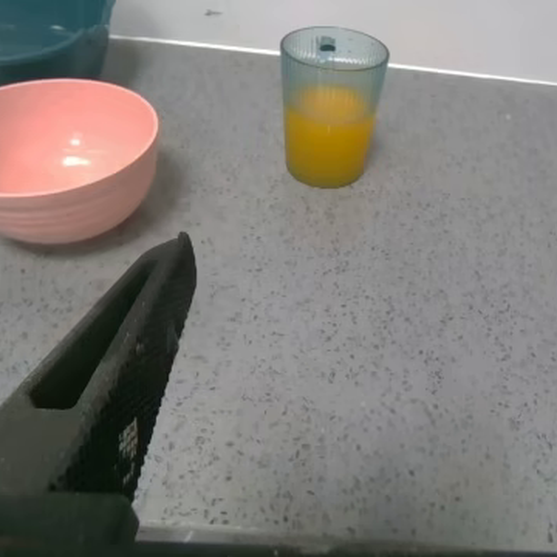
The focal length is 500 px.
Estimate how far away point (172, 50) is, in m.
0.611
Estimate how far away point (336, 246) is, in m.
0.389
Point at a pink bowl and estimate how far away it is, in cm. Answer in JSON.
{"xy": [37, 152], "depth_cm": 39.3}
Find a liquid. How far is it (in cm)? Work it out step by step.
Position in the image: (327, 113)
Edge pixels: (285, 136), (370, 136)
Apparent size = 370 - 285 = 85 px
Real size: about 7.0 cm
Distance = focal length * real size / apparent size = 500 * 7.0 / 85 = 41.2 cm
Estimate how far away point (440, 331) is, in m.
0.339
